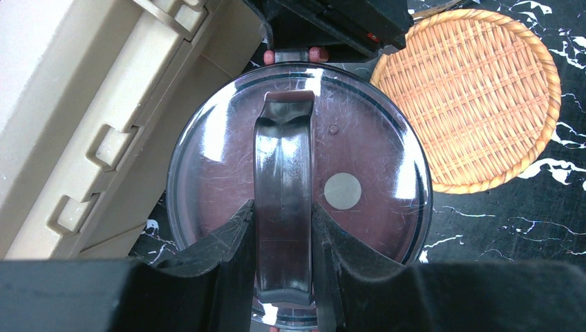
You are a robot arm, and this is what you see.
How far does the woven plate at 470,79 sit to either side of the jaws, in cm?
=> Right by 18.7 centimeters
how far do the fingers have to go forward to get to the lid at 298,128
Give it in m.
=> 0.009 meters
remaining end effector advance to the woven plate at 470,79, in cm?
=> 17.8 centimeters
